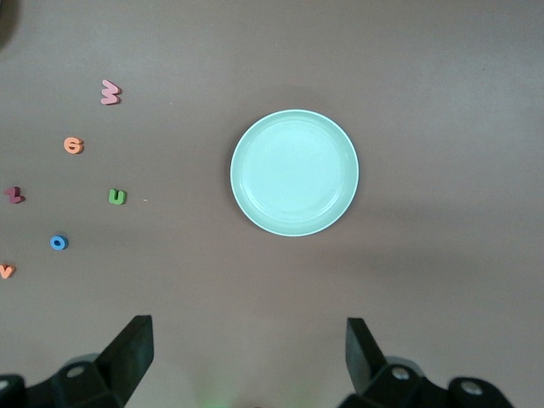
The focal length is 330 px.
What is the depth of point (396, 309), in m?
0.591
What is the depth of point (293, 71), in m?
0.495
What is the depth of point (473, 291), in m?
0.581
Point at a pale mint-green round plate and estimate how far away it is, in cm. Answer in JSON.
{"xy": [293, 166], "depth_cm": 52.6}
